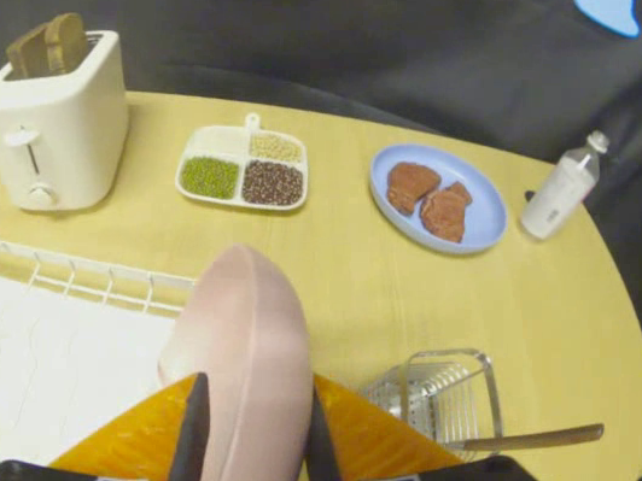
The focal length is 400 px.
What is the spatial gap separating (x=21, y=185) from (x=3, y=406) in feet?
0.835

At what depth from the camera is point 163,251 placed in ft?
1.203

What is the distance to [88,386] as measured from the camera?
0.827 feet

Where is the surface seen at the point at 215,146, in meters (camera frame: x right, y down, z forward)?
(-0.131, -0.137, 0.473)

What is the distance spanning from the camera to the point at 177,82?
667 mm

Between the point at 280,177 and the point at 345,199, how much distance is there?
0.272 ft

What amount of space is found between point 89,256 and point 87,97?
179mm

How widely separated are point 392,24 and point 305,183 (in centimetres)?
38.7

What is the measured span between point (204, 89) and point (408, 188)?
1.518ft

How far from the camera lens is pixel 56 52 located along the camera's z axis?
0.288 meters

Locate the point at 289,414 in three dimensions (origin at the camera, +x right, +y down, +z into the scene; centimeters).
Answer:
(-0.7, 5.6, 10.2)

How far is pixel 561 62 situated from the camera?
56.8cm

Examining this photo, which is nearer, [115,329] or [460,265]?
[115,329]

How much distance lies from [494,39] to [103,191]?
0.676m

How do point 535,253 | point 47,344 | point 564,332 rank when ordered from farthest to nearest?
1. point 535,253
2. point 564,332
3. point 47,344

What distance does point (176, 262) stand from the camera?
14.28 inches

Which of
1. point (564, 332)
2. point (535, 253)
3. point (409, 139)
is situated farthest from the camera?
point (409, 139)

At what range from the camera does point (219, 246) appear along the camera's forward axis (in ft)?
1.269

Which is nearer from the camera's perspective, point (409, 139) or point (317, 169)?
point (317, 169)

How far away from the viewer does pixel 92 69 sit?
0.305 m

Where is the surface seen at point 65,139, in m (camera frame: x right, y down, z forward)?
(-0.230, -0.107, 0.295)

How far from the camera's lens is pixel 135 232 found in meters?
0.373

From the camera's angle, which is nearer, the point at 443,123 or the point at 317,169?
the point at 317,169
